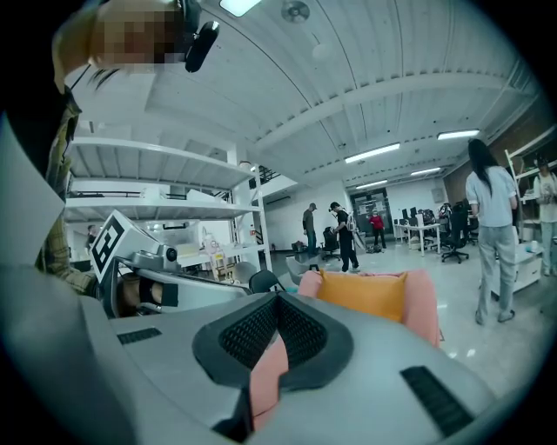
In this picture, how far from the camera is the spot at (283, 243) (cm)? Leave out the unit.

566.8

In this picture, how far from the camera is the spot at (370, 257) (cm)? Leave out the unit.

344.0

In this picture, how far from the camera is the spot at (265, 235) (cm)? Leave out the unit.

146.9

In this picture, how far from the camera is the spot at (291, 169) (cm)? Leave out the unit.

333.7

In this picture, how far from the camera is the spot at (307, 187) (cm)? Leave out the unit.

505.3

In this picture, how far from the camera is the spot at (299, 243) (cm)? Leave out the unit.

516.9

